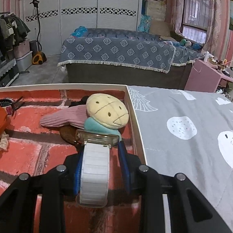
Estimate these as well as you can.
Input: Where along the depth axis is point [170, 183], counting from the camera? No need to be exact. Don't use digits.
Output: seven centimetres
Input: Need depth of the white-strap watch at [95, 174] from the camera. No need to be exact. Don't use digits.
Output: eight centimetres
Input: What depth does the camera see point [208, 89] at? No need to be exact. Don't use digits.
Output: one hundred twenty-six centimetres
Input: Could you check if the plush hair clip at [107, 110] is closer to the camera than 11 centimetres? Yes or no?
Output: no
Input: Tell me which of point [135, 82] and the pink ribbed clip at [64, 118] sits nearer to the lens.
Output: the pink ribbed clip at [64, 118]
